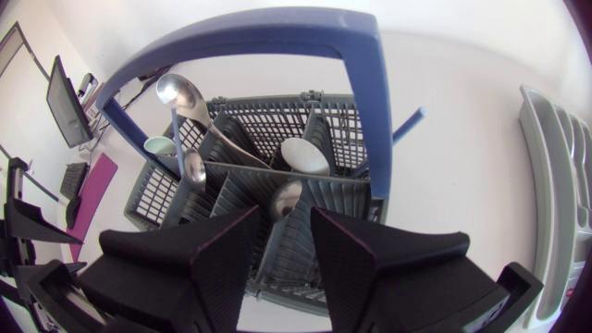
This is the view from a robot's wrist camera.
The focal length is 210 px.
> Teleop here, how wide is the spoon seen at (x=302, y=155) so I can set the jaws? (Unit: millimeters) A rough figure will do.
18 millimetres
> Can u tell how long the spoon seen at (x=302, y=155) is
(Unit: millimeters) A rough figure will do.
30 millimetres
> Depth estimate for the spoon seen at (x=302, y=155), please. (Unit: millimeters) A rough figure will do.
127 millimetres
